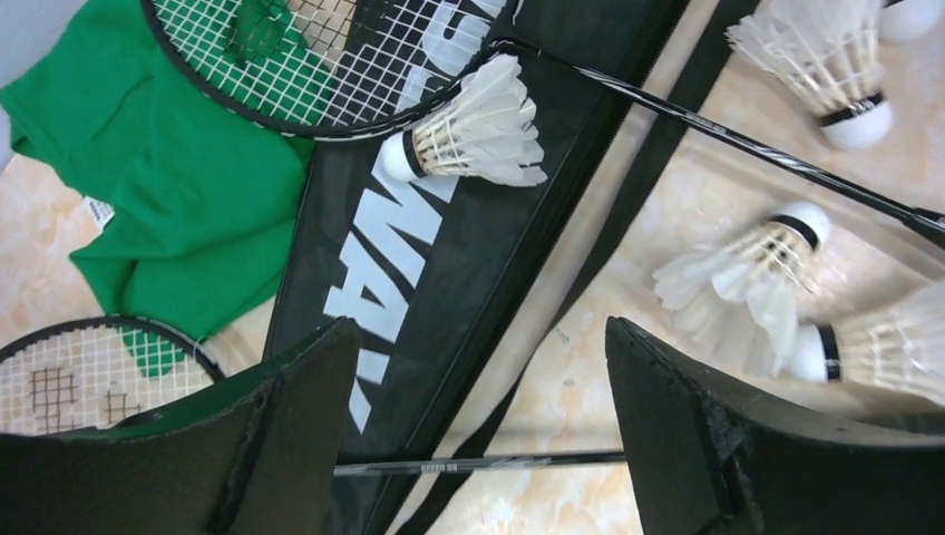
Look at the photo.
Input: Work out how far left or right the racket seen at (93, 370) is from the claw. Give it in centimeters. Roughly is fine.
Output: 25 cm left, more or less.
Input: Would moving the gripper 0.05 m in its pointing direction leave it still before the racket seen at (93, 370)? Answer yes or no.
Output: Yes
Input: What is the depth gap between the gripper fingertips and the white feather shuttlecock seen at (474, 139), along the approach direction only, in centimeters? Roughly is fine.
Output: 12 cm along the approach axis.
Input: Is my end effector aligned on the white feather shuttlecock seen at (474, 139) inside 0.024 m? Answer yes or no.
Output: Yes
